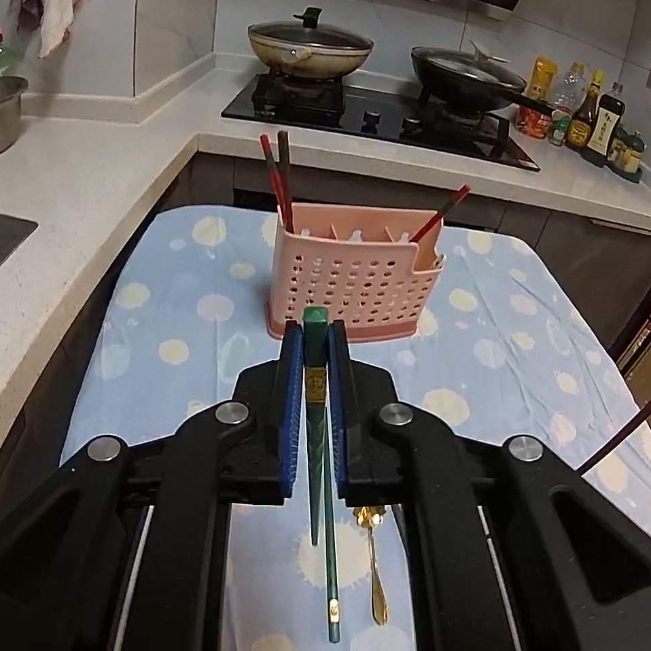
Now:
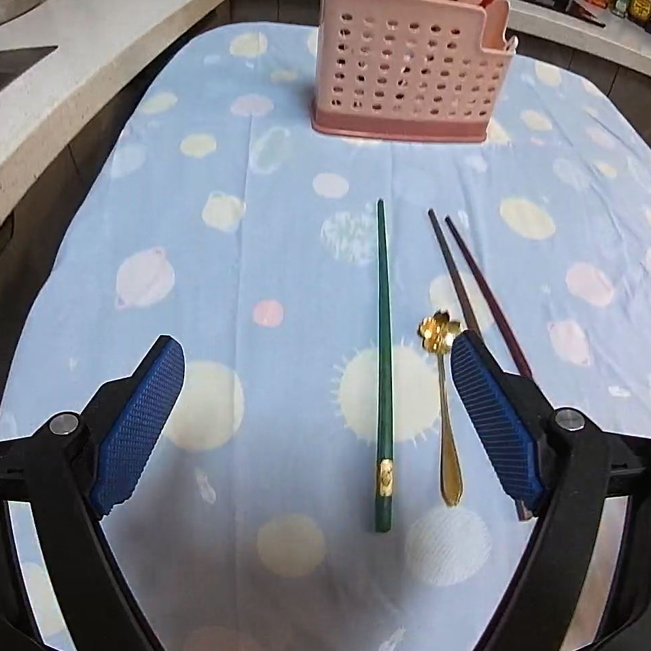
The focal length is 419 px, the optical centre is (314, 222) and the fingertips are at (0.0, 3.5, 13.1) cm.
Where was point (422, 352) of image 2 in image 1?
[356, 527]
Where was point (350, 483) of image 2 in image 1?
[310, 613]
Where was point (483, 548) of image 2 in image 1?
[405, 648]
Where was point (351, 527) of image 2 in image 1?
[313, 639]
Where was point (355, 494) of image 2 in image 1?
[314, 619]
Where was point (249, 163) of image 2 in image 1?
[218, 372]
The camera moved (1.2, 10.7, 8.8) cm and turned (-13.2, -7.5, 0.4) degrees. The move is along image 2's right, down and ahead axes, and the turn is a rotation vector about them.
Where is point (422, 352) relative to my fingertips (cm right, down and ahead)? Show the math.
Same point in image 1: (356, 527)
Lens distortion: too large to triangulate
Depth ≈ 24.1 cm
Right of the camera ≈ 6.6 cm
Down from the camera ≈ 7.9 cm
From the fingertips = (right, down, depth) - fingertips = (6.6, 7.9, 24.1) - (0.0, 3.5, 13.1) = (6.6, 4.4, 11.0) cm
Between the fingers? no
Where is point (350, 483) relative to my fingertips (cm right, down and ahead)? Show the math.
Same point in image 1: (310, 613)
Lens distortion: too large to triangulate
Depth ≈ 18.4 cm
Right of the camera ≈ 1.9 cm
Down from the camera ≈ 13.4 cm
From the fingertips = (right, down, depth) - fingertips = (1.9, 13.4, 18.4) - (0.0, 3.5, 13.1) = (1.9, 9.9, 5.3) cm
Between the fingers? no
